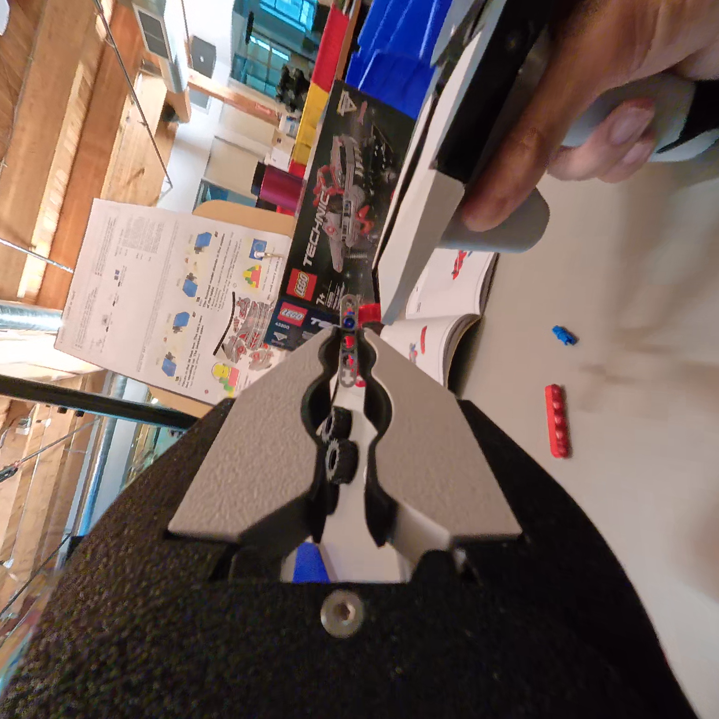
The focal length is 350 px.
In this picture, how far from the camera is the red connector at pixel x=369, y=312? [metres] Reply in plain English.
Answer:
Measured from the camera, the red connector at pixel x=369, y=312 is 0.166 metres away.
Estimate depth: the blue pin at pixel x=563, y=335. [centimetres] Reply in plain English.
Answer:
The blue pin at pixel x=563, y=335 sits 19.8 centimetres from the camera.
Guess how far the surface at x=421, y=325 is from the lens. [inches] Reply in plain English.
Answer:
Along the camera's viewing axis, the surface at x=421, y=325 is 12.3 inches out.
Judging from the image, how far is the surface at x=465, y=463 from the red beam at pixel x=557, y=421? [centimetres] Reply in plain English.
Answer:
The actual distance between the surface at x=465, y=463 and the red beam at pixel x=557, y=421 is close to 13.6 centimetres.
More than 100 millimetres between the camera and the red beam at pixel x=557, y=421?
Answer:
yes
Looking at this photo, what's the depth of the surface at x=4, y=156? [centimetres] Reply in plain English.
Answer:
The estimated depth of the surface at x=4, y=156 from the camera is 335.2 centimetres.
